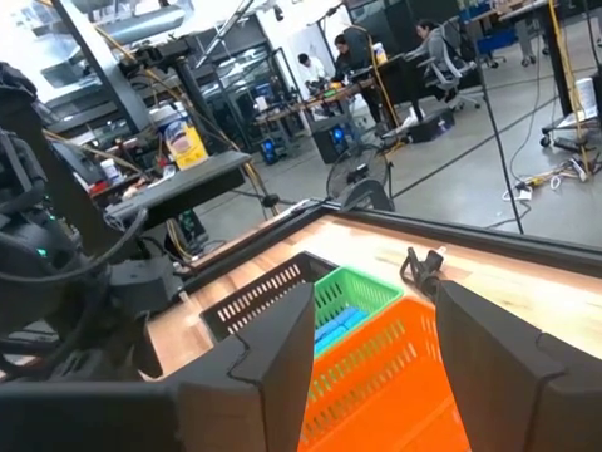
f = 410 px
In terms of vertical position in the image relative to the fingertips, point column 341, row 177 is further up.
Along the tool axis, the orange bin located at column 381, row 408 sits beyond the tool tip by 15 centimetres.
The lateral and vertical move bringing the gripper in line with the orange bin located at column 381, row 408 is 2 centimetres to the right and 19 centimetres down.
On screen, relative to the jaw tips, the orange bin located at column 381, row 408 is lower.
